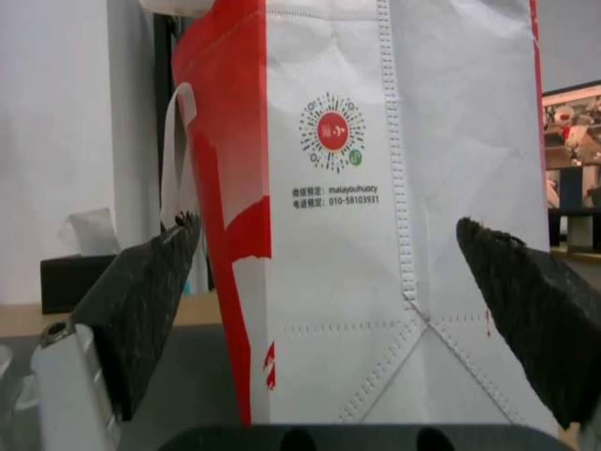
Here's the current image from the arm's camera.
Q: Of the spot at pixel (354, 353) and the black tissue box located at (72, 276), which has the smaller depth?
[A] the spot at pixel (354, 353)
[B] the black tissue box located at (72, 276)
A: [A] the spot at pixel (354, 353)
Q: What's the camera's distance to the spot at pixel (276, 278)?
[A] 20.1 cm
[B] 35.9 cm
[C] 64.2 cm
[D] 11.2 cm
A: [A] 20.1 cm
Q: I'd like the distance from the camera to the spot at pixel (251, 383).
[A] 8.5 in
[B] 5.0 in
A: [A] 8.5 in
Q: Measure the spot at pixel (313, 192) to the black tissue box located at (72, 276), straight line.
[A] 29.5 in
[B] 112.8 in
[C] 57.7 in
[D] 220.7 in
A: [A] 29.5 in
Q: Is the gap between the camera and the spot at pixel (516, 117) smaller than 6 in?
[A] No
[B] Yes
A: [A] No
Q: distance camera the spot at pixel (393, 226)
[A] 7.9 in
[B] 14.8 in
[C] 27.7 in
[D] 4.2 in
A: [A] 7.9 in
